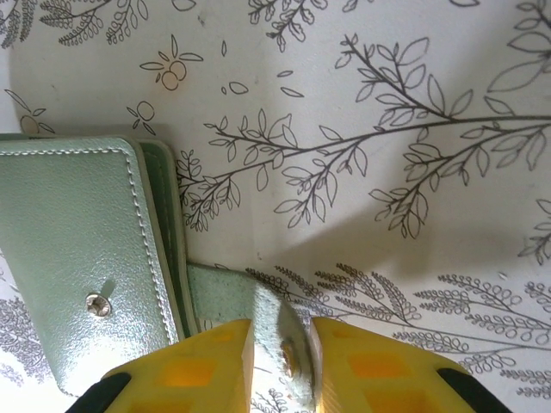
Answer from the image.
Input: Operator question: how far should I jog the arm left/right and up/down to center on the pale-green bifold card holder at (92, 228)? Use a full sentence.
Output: Relative to where the gripper currently aims, the pale-green bifold card holder at (92, 228) lies 5.5 centimetres to the left and 2.5 centimetres up.
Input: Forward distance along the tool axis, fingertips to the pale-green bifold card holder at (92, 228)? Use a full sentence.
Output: The axial distance from the jaws to the pale-green bifold card holder at (92, 228) is 1.6 centimetres.
